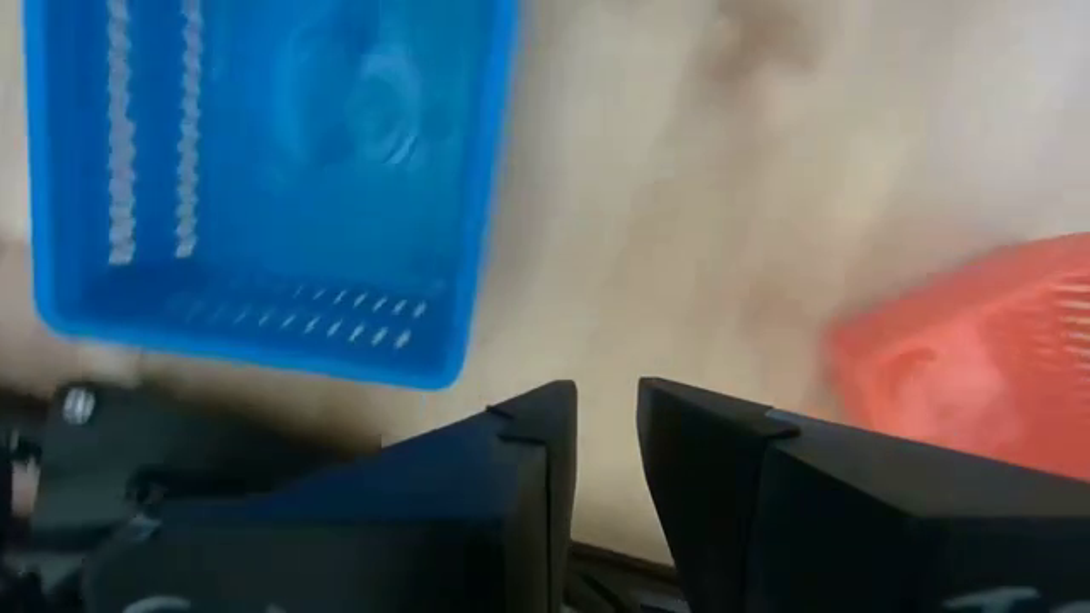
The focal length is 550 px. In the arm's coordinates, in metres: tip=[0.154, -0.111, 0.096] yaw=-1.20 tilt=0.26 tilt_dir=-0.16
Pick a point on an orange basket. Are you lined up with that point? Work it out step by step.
Orange basket: at (988, 360)
Going straight down, the gripper lands at: (534, 319)
Gap right in the picture: about 0.199 m
Gap up in the picture: about -0.019 m
Picture right, in the arm's axes = (cos(yaw), sin(yaw)) = (cos(-1.20), sin(-1.20)) = (0.362, -0.932)
Picture up, in the arm's axes = (-sin(yaw), cos(yaw)) = (0.932, 0.362)
Move = gap right * picture right + gap up * picture up = 0.199 * (0.362, -0.932) + (-0.019) * (0.932, 0.362) = (0.054, -0.192) m
Goal = tip + move = (0.154, -0.111) + (0.054, -0.192) = (0.208, -0.303) m
Distance to move = sqrt(0.054^2 + (-0.192)^2) = 0.199 m
Lined up (within 0.02 m)? 0.199 >= 0.02, so no
